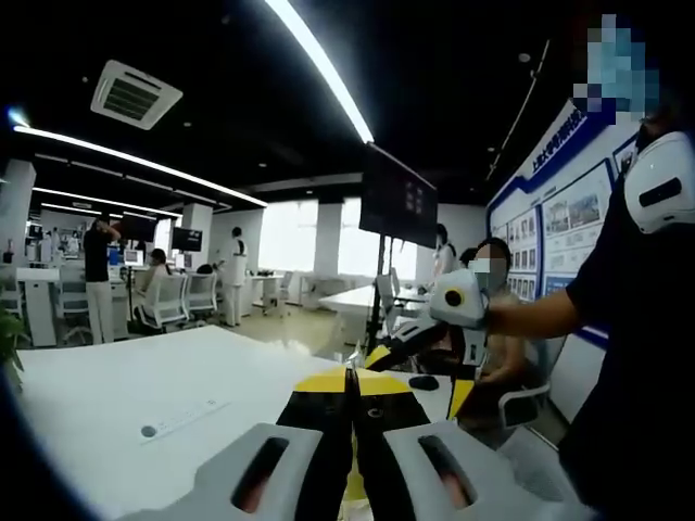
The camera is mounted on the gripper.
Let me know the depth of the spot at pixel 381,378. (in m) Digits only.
0.09
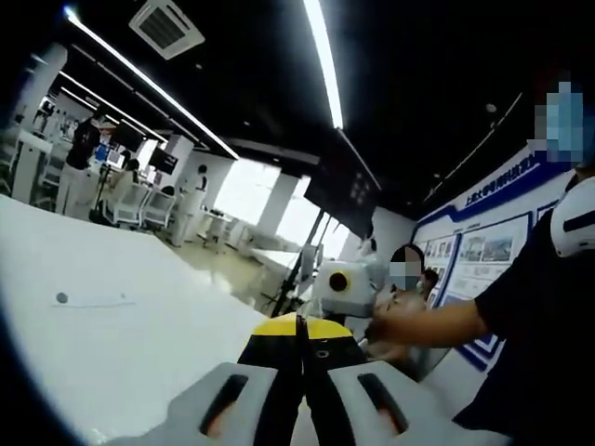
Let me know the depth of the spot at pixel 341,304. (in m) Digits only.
0.21
